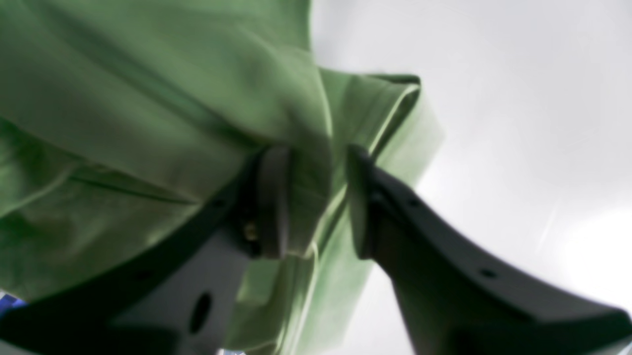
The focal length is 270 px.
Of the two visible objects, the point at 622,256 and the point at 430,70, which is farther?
the point at 622,256

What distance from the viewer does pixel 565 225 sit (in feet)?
0.70

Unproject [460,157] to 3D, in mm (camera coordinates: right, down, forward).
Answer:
(97, -14, 183)

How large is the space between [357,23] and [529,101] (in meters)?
0.13

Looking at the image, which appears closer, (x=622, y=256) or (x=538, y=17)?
(x=538, y=17)

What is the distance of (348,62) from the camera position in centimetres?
15.5

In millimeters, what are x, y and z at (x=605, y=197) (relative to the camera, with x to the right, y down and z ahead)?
(234, 16, 216)

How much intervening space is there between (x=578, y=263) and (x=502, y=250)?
0.08 metres

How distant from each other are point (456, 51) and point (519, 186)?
0.357ft

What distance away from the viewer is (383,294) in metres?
0.19

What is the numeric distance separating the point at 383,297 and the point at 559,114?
7.06 inches

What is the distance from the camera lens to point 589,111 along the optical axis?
19.4cm

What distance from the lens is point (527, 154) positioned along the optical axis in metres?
0.19

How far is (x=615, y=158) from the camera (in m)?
0.21

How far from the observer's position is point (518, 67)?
0.578ft

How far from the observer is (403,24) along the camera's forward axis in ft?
0.51
